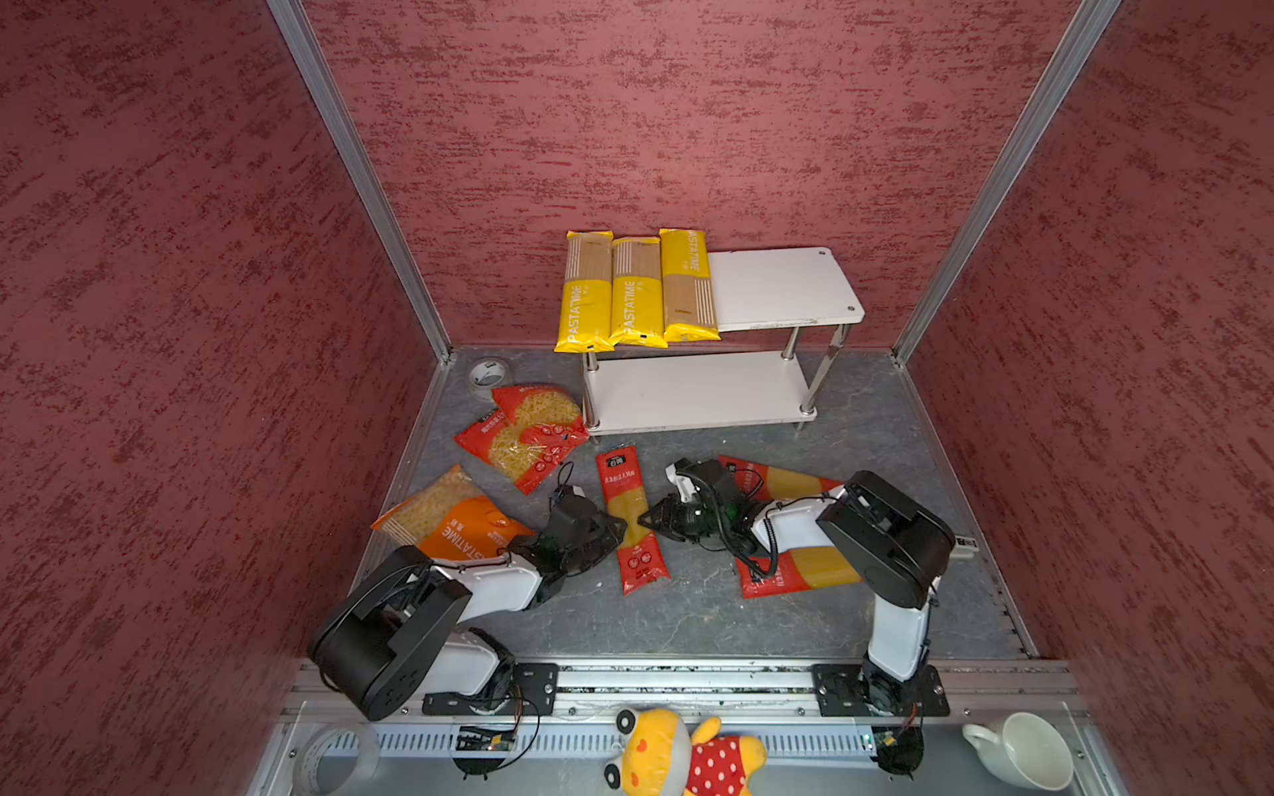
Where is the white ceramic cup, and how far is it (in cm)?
(1024, 751), 69.9 cm
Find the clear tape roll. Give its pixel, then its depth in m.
(333, 757), 0.700 m
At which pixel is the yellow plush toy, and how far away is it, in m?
(658, 753), 0.642 m
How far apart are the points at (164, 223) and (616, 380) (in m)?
0.748
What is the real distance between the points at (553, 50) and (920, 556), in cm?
87.1
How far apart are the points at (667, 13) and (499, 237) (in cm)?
51.6
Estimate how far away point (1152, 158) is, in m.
0.650
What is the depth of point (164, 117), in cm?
55.1
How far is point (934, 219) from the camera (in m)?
0.991
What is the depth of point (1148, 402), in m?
0.653
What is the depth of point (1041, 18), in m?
0.734
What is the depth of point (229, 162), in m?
0.637
